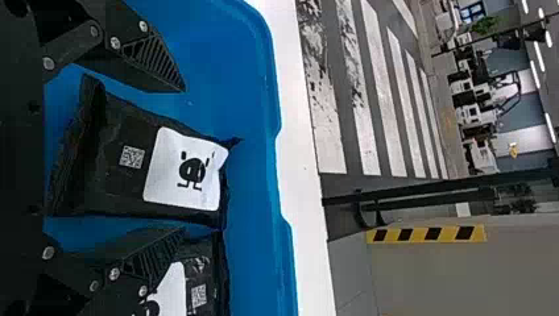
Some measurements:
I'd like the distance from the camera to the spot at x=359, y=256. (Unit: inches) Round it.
81 in
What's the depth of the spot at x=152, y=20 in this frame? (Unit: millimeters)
246 mm
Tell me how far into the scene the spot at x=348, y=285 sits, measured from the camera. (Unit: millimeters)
1867 mm
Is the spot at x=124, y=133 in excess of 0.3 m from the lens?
no
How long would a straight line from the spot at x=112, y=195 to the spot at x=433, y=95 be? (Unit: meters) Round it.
6.78 m
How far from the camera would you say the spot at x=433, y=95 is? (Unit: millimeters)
5984 mm
